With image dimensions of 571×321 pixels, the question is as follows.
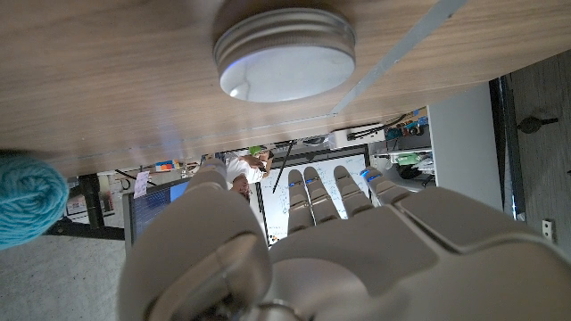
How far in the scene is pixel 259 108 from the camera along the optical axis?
0.228 meters

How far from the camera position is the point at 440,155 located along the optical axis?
132.9 centimetres

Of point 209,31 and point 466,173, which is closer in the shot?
point 209,31

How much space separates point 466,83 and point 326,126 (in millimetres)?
235

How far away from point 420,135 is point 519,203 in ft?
2.401

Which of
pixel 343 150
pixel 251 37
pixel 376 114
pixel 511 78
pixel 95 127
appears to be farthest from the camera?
pixel 343 150

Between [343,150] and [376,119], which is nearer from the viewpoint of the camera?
[376,119]

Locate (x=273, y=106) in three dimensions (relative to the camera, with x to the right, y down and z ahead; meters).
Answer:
(-0.015, -0.068, 0.230)

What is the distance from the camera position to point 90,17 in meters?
0.076

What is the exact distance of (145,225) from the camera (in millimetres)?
684

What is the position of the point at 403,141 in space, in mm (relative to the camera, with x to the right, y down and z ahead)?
(1133, -258, 1910)

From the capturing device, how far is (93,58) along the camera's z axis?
0.099 meters

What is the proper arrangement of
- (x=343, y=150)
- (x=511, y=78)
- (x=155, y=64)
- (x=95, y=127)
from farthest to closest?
1. (x=343, y=150)
2. (x=511, y=78)
3. (x=95, y=127)
4. (x=155, y=64)

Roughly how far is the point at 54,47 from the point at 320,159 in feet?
6.796

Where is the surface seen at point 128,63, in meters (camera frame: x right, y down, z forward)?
(-0.086, -0.054, 0.108)

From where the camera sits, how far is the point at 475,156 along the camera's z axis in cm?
133.9

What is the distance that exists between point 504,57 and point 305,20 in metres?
0.237

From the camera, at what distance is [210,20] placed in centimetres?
8.8

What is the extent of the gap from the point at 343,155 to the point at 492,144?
110.6 centimetres

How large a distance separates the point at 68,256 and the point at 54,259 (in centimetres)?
6.2

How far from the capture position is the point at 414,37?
13.1 centimetres

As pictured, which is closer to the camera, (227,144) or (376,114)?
(376,114)

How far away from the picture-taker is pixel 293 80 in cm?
12.6
